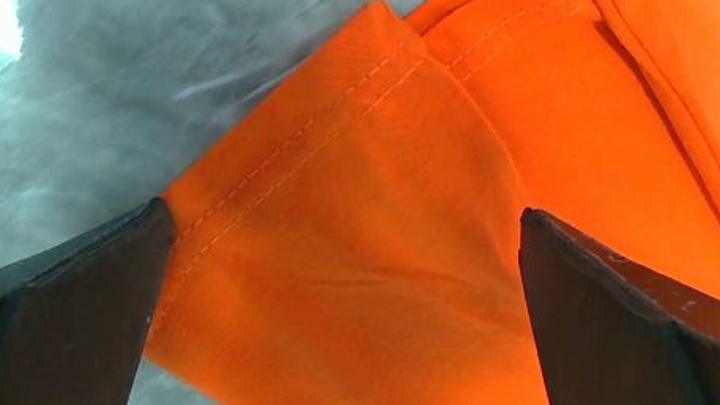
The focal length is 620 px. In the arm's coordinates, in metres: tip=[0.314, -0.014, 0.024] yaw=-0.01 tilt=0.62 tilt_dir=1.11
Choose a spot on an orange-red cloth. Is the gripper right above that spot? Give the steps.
Orange-red cloth: pixel (367, 237)
Where the gripper would land: (329, 201)
Gap right in the image ~ 0.010 m
Gap up in the image ~ -0.012 m
Image right, in the arm's axes = (cos(yaw), sin(yaw)) = (cos(-0.01), sin(-0.01)) = (1.000, -0.010)
Image up, in the arm's axes = (-sin(yaw), cos(yaw)) = (0.010, 1.000)
Move = gap right * image right + gap up * image up = 0.010 * (1.000, -0.010) + (-0.012) * (0.010, 1.000) = (0.010, -0.012) m
Goal = tip + move = (0.314, -0.014) + (0.010, -0.012) = (0.324, -0.026) m
Length of the move = sqrt(0.010**2 + (-0.012)**2) = 0.016 m
Lined up (within 0.02 m)? 0.016 < 0.02, so yes
